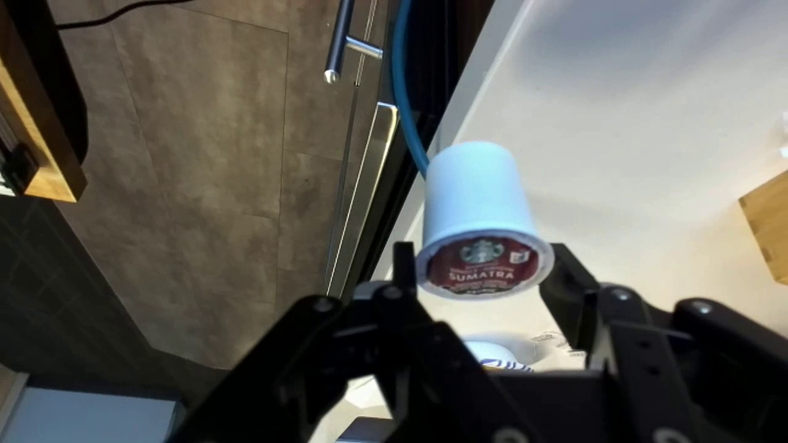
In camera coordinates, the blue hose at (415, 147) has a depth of 11.5 inches.
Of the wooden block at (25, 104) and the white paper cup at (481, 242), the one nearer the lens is the white paper cup.
